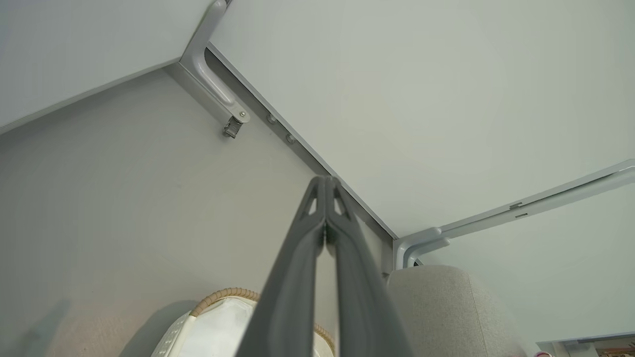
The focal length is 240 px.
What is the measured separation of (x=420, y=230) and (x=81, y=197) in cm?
94.5

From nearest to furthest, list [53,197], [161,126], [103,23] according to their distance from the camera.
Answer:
1. [103,23]
2. [53,197]
3. [161,126]

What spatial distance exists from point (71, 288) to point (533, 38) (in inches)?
36.77

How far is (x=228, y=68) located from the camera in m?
0.695

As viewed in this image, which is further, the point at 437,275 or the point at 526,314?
the point at 526,314

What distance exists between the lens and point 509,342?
50.7 cm

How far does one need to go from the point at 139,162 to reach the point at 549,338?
1.830m

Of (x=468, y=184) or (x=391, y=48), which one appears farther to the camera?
(x=468, y=184)

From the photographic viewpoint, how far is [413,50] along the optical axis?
555 millimetres

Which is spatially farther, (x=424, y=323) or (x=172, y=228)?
(x=424, y=323)

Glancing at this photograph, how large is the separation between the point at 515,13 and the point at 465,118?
0.238m

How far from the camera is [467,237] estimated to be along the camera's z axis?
34.10 inches

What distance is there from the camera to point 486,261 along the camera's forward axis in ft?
3.005

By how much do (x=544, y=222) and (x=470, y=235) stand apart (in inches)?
8.76

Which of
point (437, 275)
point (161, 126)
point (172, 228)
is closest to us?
point (172, 228)

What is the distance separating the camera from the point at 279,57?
25.16 inches

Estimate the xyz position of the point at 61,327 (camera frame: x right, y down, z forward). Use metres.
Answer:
(-0.352, 0.217, 0.307)

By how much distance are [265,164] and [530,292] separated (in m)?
1.187

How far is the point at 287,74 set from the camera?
0.664 metres

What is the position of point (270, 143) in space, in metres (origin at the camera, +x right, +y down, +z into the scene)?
(-0.148, -0.087, 0.781)

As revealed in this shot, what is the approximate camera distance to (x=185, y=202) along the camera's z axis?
0.510 m

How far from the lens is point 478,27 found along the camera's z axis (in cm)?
49.6

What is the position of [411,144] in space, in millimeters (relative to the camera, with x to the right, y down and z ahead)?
(272, -75, 698)
